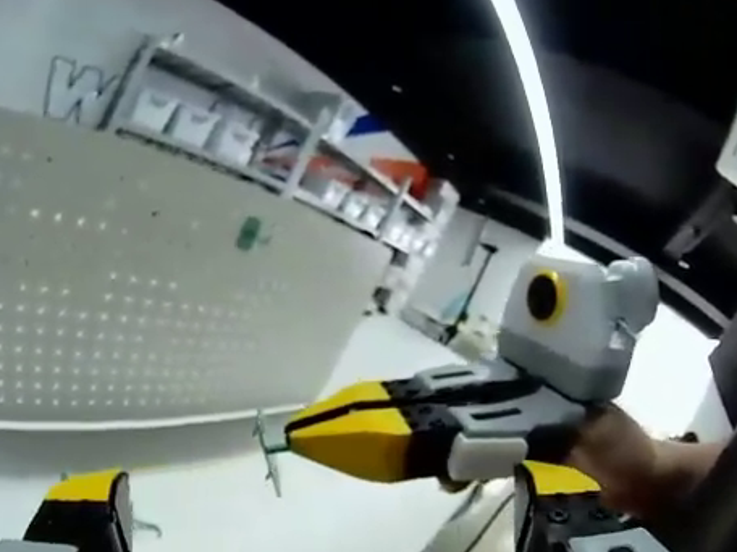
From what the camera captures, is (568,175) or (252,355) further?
(568,175)

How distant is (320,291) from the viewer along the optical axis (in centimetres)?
55.8

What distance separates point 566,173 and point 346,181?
8.592 ft

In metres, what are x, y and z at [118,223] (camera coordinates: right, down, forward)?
(-0.247, -0.061, 0.277)

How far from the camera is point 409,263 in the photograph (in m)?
4.957

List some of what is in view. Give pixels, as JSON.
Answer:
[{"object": "hook", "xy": [269, 459]}]

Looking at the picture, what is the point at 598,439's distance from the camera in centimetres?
12.9

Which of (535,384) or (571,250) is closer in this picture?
(535,384)

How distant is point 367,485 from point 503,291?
219.30 inches

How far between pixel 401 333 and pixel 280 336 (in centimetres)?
136.8

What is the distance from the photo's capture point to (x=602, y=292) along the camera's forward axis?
12.9 centimetres

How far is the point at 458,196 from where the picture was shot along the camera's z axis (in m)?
5.705

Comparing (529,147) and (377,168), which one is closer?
(529,147)

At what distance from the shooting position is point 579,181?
3429 millimetres

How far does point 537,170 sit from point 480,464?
4.405 m

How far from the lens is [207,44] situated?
2.110m

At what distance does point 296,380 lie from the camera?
2.000 ft

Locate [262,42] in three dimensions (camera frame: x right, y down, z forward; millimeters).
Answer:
(-835, -2119, 2446)
